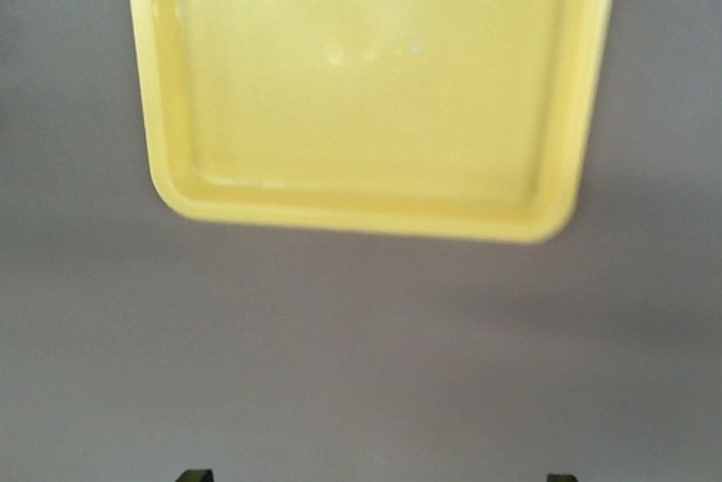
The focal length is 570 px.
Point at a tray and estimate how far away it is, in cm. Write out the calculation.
Location: (347, 79)
Edges: (141, 84), (594, 84)
Size in pixels = 594 − 141 = 453 px
True size ≈ 33.5 cm
Distance = focal length × true size / size in pixels = 570 × 33.5 / 453 = 42.2 cm
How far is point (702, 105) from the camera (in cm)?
44.0
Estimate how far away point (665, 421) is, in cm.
55.0
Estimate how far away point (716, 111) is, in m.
0.442
